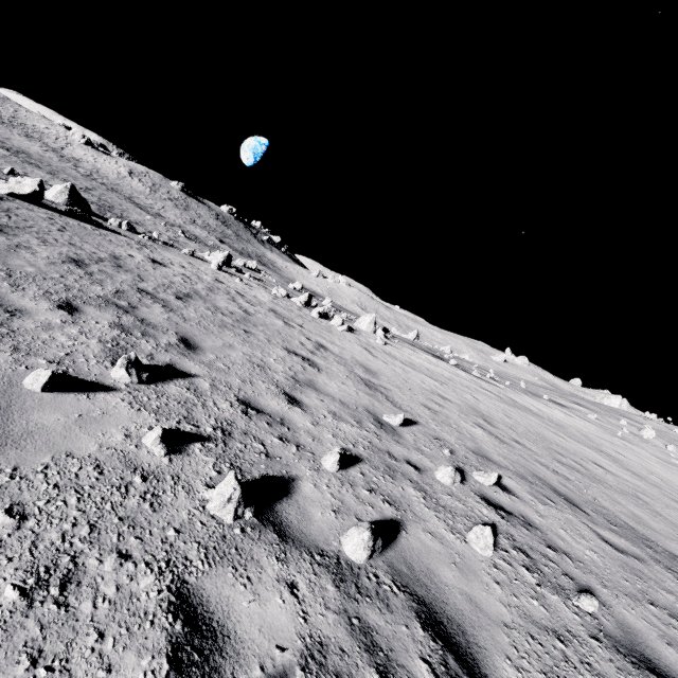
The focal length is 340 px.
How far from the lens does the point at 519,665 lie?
8.99 ft

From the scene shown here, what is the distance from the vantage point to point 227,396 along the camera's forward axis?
5098 mm

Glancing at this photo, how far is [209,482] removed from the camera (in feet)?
10.6

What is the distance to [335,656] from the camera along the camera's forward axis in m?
2.21

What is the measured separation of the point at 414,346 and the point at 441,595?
1969 cm

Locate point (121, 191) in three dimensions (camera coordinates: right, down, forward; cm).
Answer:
(-3572, -2425, 5562)

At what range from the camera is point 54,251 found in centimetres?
892

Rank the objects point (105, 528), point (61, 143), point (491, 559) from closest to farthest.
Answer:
point (105, 528)
point (491, 559)
point (61, 143)

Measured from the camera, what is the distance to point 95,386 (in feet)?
12.9

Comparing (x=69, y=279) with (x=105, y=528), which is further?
(x=69, y=279)

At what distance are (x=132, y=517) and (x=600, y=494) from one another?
33.9 feet

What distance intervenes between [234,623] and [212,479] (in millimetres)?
1345

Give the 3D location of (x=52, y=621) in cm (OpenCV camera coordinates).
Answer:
(-150, 148, 178)

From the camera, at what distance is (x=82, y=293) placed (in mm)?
6719

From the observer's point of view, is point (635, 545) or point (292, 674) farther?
point (635, 545)

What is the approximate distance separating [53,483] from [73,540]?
57 centimetres

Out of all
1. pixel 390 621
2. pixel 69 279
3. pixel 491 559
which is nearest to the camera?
pixel 390 621

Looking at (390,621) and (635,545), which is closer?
(390,621)

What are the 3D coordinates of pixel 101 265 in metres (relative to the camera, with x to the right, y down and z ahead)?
(-6.78, -2.10, 9.66)

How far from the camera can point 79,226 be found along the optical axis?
14836 mm

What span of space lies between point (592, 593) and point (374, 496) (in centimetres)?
294

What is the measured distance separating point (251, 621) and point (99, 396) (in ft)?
9.43

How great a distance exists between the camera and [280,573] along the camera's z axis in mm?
2613
